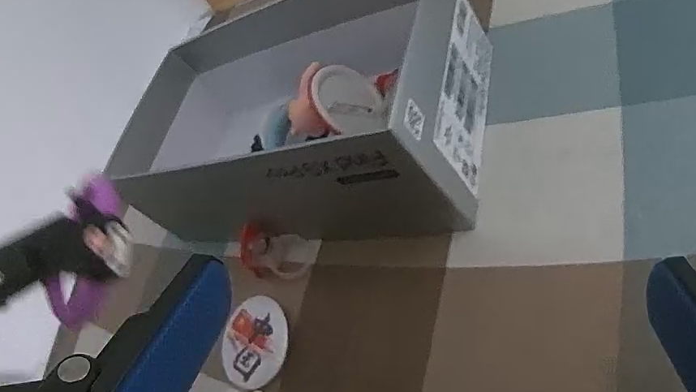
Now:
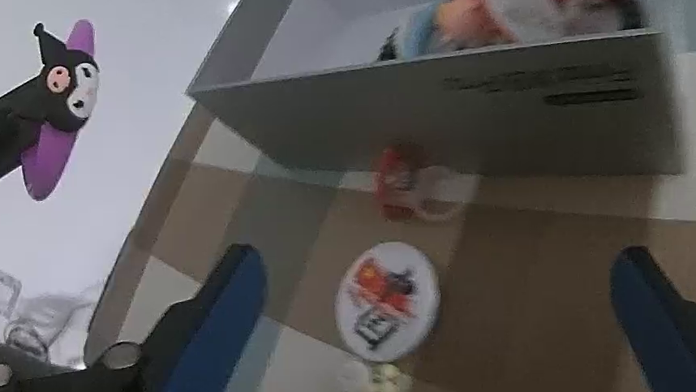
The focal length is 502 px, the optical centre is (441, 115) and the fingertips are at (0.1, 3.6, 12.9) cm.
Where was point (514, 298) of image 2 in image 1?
[344, 335]
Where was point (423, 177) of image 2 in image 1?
[277, 243]
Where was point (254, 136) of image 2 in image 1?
[157, 216]
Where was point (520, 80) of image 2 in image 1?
[313, 168]
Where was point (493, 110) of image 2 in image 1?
[322, 189]
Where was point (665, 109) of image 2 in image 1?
[430, 182]
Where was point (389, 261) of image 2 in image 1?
[255, 311]
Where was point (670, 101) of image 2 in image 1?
[427, 176]
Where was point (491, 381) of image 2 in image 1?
out of view
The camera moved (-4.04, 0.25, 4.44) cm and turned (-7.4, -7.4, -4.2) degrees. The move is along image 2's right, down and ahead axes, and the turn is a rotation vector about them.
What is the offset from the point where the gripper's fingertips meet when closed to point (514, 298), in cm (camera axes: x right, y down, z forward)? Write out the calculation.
Same point in image 1: (344, 335)
Lens distortion: too large to triangulate
Estimated depth ≈ 14.3 cm
Right of the camera ≈ 2.2 cm
Down from the camera ≈ 5.5 cm
Offset = (right, down, depth) − fingertips = (2.2, 5.5, 14.3) − (0.1, 3.6, 12.9) = (2.1, 1.9, 1.4) cm
Between the fingers? no
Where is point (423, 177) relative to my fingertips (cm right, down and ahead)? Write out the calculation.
Same point in image 1: (277, 243)
Lens distortion: too large to triangulate
Estimated depth ≈ 18.7 cm
Right of the camera = (x − centre x) × depth ÷ focal length = (423 − 441) × 18.7 ÷ 502 = -0.7 cm
Down from the camera = (y − centre y) × depth ÷ focal length = (177 − 115) × 18.7 ÷ 502 = 2.3 cm
Offset = (right, down, depth) − fingertips = (-0.7, 2.3, 18.7) − (0.1, 3.6, 12.9) = (-0.8, -1.3, 5.8) cm
Between the fingers? no
